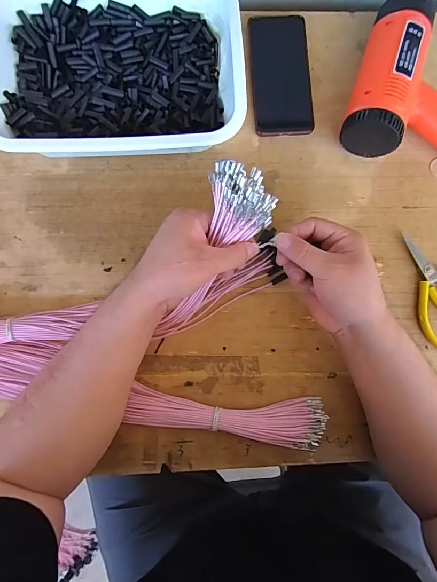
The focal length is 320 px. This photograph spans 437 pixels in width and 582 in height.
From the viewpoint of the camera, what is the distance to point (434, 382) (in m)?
0.326

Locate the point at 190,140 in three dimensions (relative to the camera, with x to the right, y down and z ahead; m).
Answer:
(-0.032, -0.172, 0.369)

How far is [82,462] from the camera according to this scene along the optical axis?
32.1 cm

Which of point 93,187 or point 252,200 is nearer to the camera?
point 252,200

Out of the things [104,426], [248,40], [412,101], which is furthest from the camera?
[248,40]

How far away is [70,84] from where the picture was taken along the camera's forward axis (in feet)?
1.320

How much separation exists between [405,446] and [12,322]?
452mm

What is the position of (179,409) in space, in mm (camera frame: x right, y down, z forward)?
(-45, 136, 371)

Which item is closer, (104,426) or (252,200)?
(252,200)

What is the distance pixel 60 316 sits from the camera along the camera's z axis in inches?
14.89

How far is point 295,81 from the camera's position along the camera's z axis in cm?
42.9

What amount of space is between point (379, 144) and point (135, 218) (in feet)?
1.026

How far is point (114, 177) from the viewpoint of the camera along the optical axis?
0.414m

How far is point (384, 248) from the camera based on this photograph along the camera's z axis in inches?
16.48

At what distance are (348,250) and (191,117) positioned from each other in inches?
9.81

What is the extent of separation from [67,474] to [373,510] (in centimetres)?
41.2

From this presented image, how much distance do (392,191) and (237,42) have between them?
263mm

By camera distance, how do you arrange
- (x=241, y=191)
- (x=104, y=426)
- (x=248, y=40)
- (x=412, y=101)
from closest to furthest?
(x=241, y=191) → (x=104, y=426) → (x=412, y=101) → (x=248, y=40)

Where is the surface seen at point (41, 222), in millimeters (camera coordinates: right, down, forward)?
(-221, -85, 403)

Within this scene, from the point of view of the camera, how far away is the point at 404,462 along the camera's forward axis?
1.127 ft

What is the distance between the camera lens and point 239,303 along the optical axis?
403mm

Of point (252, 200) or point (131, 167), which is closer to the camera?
point (252, 200)

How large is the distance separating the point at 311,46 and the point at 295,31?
0.097 ft
